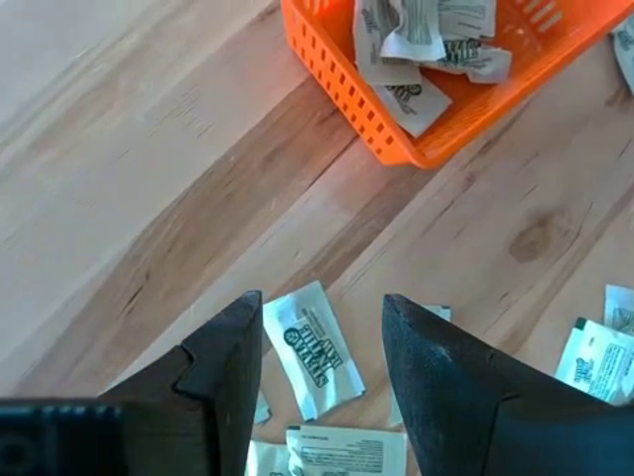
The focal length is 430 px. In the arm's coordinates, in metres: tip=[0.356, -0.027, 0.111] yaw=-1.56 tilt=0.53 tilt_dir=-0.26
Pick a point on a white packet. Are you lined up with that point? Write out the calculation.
White packet: at (300, 321)
Going straight down, the gripper lands at: (277, 315)
Gap right in the picture: about 0.012 m
Gap up in the picture: about -0.003 m
Picture right, in the arm's axes = (cos(yaw), sin(yaw)) = (cos(-1.56), sin(-1.56)) = (0.011, -1.000)
Picture up, in the arm's axes = (-sin(yaw), cos(yaw)) = (1.000, 0.011)
Move = gap right * picture right + gap up * picture up = 0.012 * (0.011, -1.000) + (-0.003) * (1.000, 0.011) = (-0.003, -0.012) m
Target = tip + move = (0.356, -0.027) + (-0.003, -0.012) = (0.353, -0.039) m
Distance to move = sqrt((-0.003)^2 + (-0.012)^2) = 0.012 m
Lined up (within 0.02 m)? 0.012 < 0.02, so yes
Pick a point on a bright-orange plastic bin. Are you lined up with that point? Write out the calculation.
Bright-orange plastic bin: at (546, 28)
Going straight down, the gripper lands at: (277, 315)
Gap right in the picture: about 0.151 m
Gap up in the picture: about 0.161 m
Picture right, in the arm's axes = (cos(yaw), sin(yaw)) = (cos(-1.56), sin(-1.56)) = (0.011, -1.000)
Picture up, in the arm's axes = (-sin(yaw), cos(yaw)) = (1.000, 0.011)
Move = gap right * picture right + gap up * picture up = 0.151 * (0.011, -1.000) + 0.161 * (1.000, 0.011) = (0.163, -0.149) m
Target = tip + move = (0.356, -0.027) + (0.163, -0.149) = (0.519, -0.176) m
Distance to move = sqrt(0.163^2 + (-0.149)^2) = 0.221 m
Lined up (within 0.02 m)? 0.221 >= 0.02, so no
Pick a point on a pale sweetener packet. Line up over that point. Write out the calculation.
Pale sweetener packet: at (601, 358)
Going straight down, the gripper lands at: (277, 315)
Gap right in the picture: about 0.176 m
Gap up in the picture: about -0.024 m
Picture right, in the arm's axes = (cos(yaw), sin(yaw)) = (cos(-1.56), sin(-1.56)) = (0.011, -1.000)
Picture up, in the arm's axes = (-sin(yaw), cos(yaw)) = (1.000, 0.011)
Move = gap right * picture right + gap up * picture up = 0.176 * (0.011, -1.000) + (-0.024) * (1.000, 0.011) = (-0.022, -0.176) m
Target = tip + move = (0.356, -0.027) + (-0.022, -0.176) = (0.334, -0.203) m
Distance to move = sqrt((-0.022)^2 + (-0.176)^2) = 0.177 m
Lined up before the move (within 0.02 m)? 0.177 >= 0.02, so no
